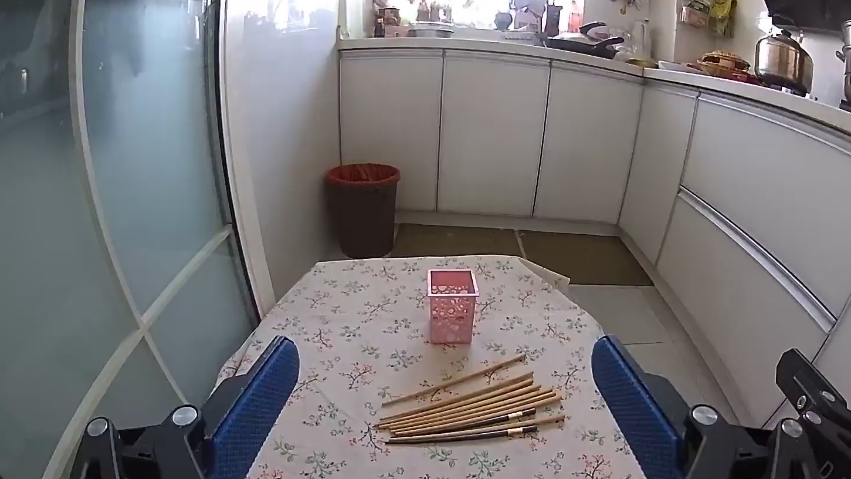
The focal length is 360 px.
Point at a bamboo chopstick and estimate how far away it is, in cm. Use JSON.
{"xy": [462, 379], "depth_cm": 51.1}
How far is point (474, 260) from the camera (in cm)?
79.4
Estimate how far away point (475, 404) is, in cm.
46.9
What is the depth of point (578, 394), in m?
0.48
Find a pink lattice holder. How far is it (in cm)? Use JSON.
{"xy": [452, 323], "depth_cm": 56.6}
